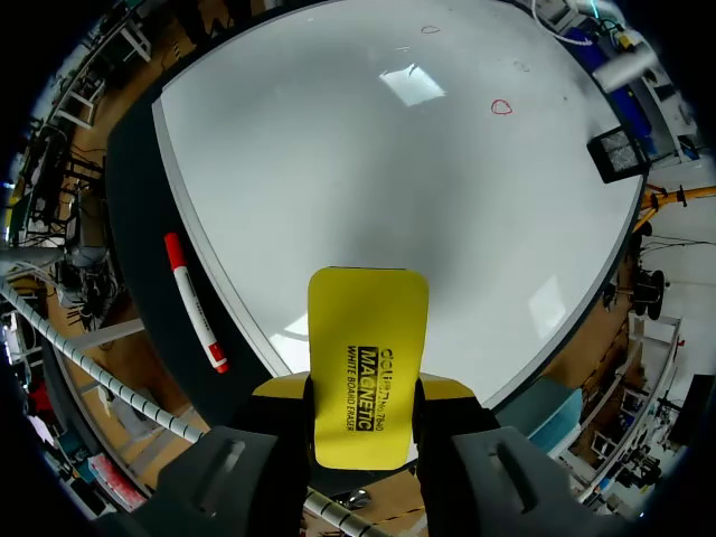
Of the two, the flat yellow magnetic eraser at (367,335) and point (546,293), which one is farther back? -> Point (546,293)
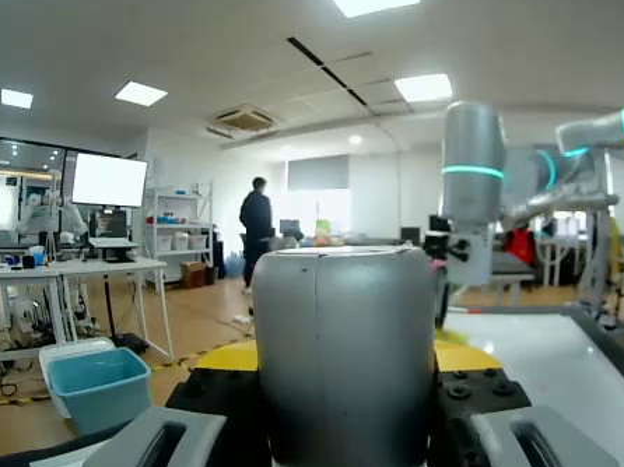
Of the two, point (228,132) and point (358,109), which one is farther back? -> Point (228,132)
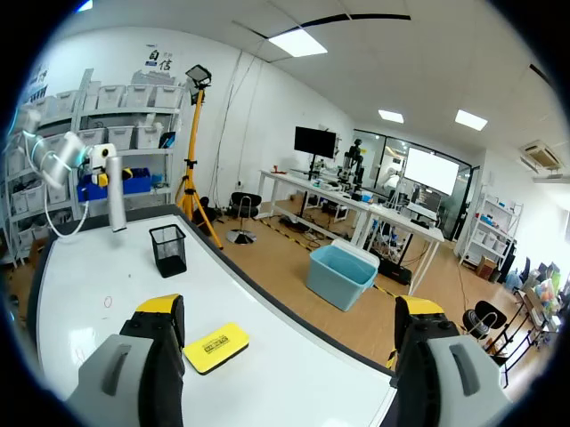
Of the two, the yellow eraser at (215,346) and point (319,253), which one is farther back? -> Point (319,253)
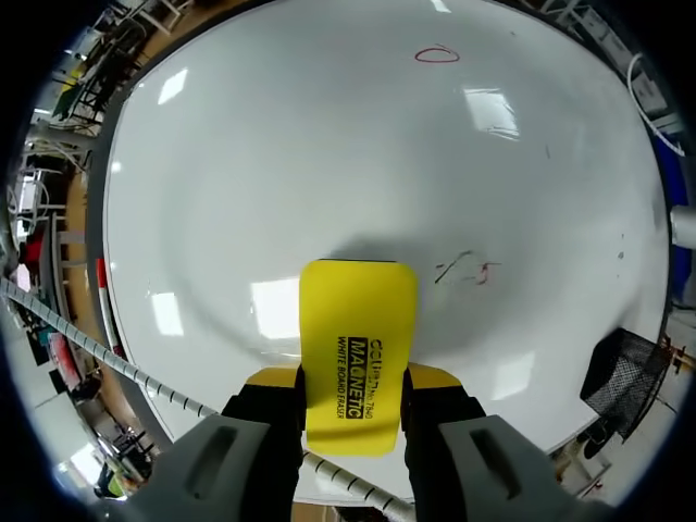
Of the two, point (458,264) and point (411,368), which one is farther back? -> Point (458,264)
